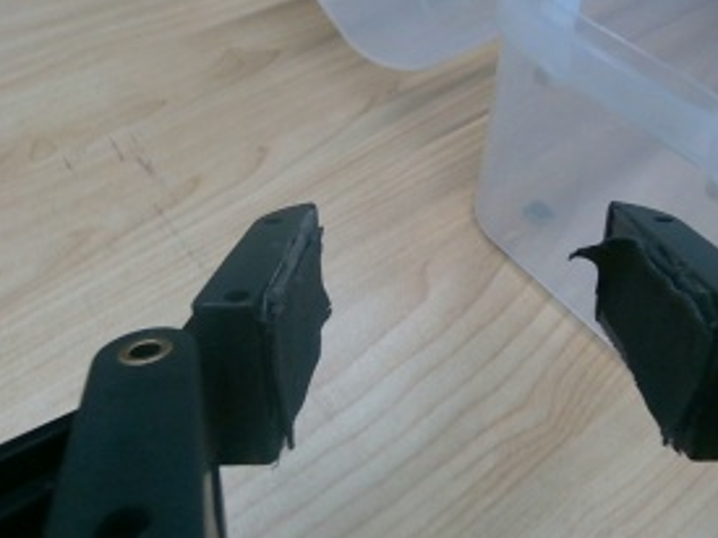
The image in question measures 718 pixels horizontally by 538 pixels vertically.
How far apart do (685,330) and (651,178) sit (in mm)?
87

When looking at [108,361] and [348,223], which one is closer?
[108,361]

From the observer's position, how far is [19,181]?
25.8 centimetres

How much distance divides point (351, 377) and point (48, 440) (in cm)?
13.4

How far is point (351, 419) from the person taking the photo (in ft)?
0.625

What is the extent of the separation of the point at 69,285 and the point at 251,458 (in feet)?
0.559

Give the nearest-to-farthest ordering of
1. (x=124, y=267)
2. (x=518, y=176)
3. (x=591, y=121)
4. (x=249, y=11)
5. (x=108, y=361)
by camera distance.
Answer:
(x=108, y=361)
(x=591, y=121)
(x=518, y=176)
(x=124, y=267)
(x=249, y=11)

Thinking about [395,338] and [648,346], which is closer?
[648,346]

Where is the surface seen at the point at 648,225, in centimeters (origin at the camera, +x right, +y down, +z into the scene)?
(5.0, -0.7, 9.3)

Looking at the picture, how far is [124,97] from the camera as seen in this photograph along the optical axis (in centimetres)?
29.0

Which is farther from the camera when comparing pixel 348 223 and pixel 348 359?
pixel 348 223

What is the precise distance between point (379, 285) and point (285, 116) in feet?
0.359

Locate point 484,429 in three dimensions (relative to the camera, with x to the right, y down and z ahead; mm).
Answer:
(42, 53, 186)

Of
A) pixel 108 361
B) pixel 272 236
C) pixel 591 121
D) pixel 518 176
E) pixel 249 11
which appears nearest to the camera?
pixel 108 361

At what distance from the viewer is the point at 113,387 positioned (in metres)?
0.069

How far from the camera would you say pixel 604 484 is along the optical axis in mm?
174

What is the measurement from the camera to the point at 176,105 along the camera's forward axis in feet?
0.940

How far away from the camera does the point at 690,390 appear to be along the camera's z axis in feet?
0.249

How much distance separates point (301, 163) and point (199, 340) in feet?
0.626

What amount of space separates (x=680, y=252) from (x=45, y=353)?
8.01 inches

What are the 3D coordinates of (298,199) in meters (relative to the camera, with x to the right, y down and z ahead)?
(-0.025, -0.030, 0.248)

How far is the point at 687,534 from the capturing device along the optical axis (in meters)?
0.164

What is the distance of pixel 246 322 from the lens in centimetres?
7.8
